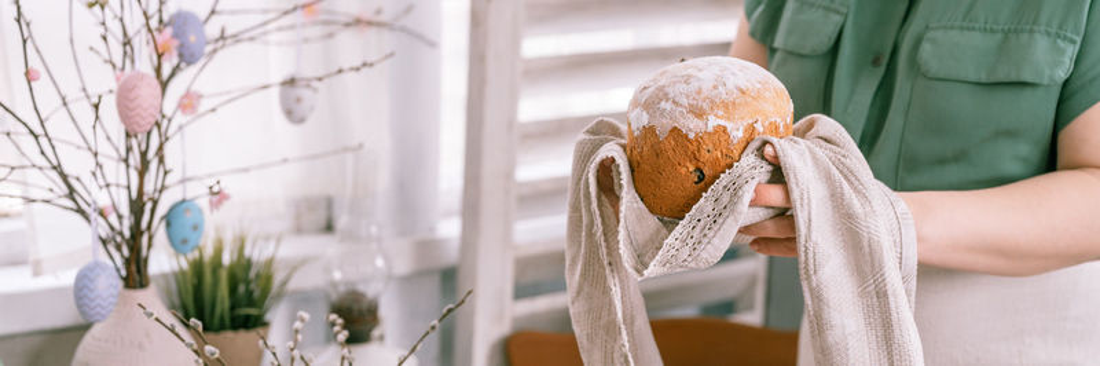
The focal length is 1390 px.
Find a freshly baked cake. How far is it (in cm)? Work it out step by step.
Location: (699, 127)
Edge pixels: (634, 182), (766, 70)
Apparent size = √((766 - 634)² + (182 - 70)²) = 173 px
Physical size ≈ 12.5 cm
Distance from the camera = focal length · physical size / apparent size = 1390 · 12.5 / 173 = 100.4 cm
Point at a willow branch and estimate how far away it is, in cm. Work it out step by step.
Location: (281, 83)
Edge pixels: (168, 135), (391, 52)
Apparent size = √((391 - 168)² + (135 - 52)²) = 238 px
Physical size ≈ 23.1 cm
Distance from the camera = focal length · physical size / apparent size = 1390 · 23.1 / 238 = 134.9 cm
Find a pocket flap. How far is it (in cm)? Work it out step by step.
Location: (997, 54)
Edge pixels: (917, 51), (1073, 55)
Apparent size = √((1073 - 917)² + (55 - 51)²) = 156 px
Physical size ≈ 12.5 cm
Distance from the camera = focal length · physical size / apparent size = 1390 · 12.5 / 156 = 111.4 cm
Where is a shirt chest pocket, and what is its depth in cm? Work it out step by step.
Location: (983, 103)
Edge pixels: (913, 187), (1047, 29)
Apparent size = √((1047 - 913)² + (187 - 29)²) = 207 px
Physical size ≈ 16.8 cm
Distance from the camera = focal length · physical size / apparent size = 1390 · 16.8 / 207 = 112.8 cm
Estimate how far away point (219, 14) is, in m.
1.411
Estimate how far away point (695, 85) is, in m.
0.998
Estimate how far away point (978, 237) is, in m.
1.028
